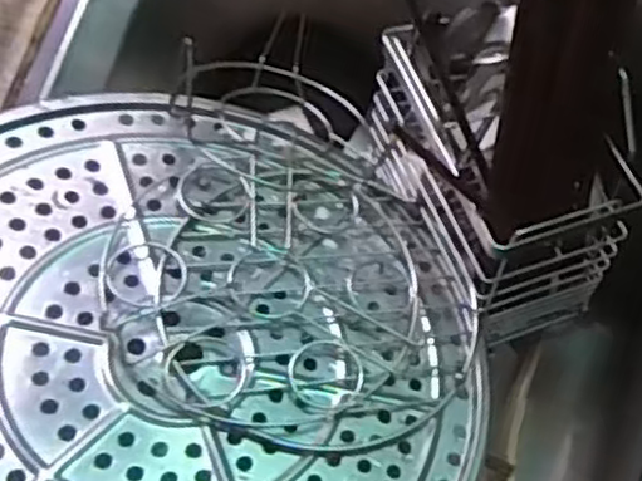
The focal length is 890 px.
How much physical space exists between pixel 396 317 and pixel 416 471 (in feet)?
0.311

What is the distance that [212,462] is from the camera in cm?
46.0

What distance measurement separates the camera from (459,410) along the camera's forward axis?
49.6cm

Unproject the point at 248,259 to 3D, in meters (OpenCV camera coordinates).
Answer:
(-0.038, 0.012, 0.526)

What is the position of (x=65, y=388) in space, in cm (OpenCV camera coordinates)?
(-11.9, 7.3, 47.0)

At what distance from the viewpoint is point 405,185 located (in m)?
0.566

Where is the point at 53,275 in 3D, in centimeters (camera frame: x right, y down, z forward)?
(-13.2, 2.0, 50.1)

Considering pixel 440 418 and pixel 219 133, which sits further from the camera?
pixel 219 133

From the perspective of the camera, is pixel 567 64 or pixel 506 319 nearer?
pixel 567 64

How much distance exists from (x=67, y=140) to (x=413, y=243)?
0.658 feet

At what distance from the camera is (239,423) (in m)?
0.472

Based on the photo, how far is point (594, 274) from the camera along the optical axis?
0.545 m

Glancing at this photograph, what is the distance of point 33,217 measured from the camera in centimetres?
51.8

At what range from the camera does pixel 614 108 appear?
478 mm

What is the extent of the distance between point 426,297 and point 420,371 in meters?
0.047

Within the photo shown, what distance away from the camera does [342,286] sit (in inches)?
20.82

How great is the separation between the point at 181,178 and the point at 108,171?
0.038 m

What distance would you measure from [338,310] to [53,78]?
8.18 inches

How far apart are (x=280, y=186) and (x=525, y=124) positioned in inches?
5.98

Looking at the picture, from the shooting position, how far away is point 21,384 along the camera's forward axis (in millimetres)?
467
